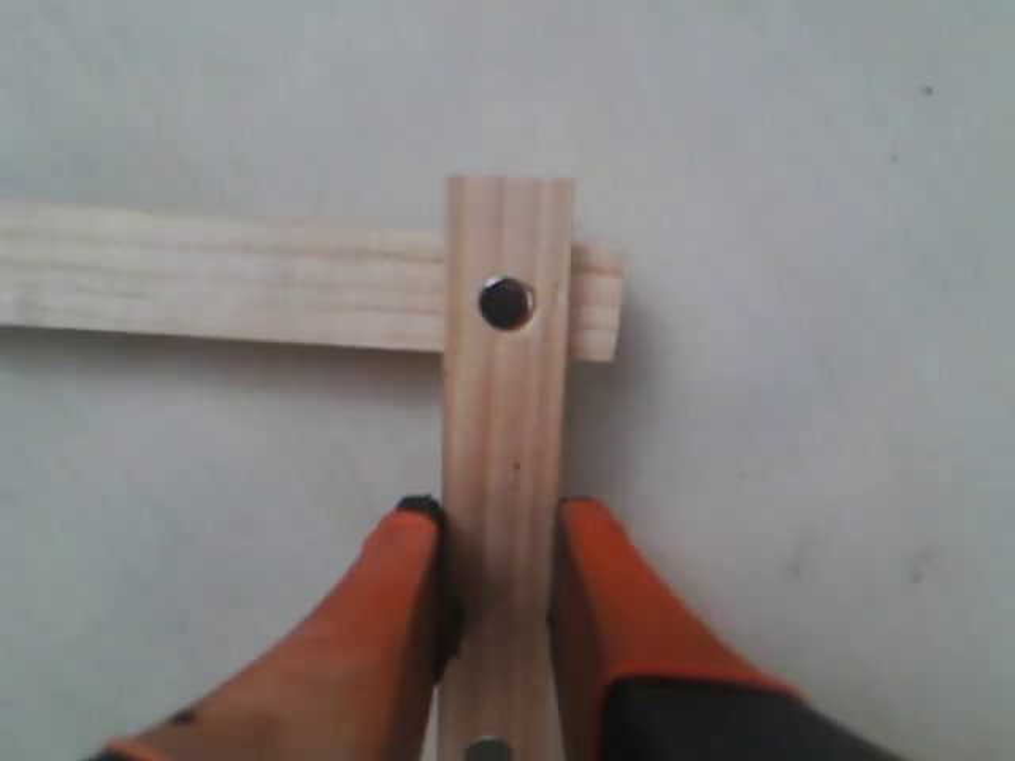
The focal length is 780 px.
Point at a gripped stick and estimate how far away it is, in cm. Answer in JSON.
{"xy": [508, 413], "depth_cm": 10.6}
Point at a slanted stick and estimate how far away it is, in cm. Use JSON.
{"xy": [208, 287], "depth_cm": 11.3}
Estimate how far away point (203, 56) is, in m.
0.125
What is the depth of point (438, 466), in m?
0.144
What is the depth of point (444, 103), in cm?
13.1
